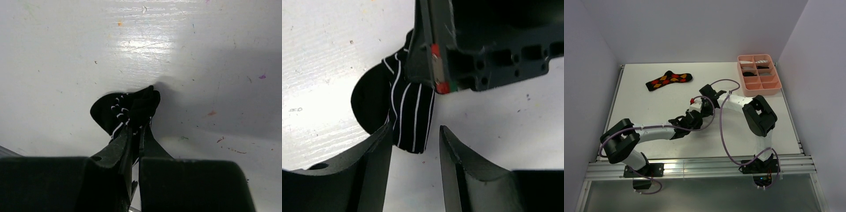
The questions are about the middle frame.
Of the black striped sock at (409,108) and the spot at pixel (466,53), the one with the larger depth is the black striped sock at (409,108).
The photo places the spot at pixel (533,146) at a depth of 19.8 cm.
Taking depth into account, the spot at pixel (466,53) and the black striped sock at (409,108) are 11.1 cm apart.
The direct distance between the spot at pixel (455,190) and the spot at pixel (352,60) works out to 15.2 cm.
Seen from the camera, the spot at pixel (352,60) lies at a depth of 18.6 cm.
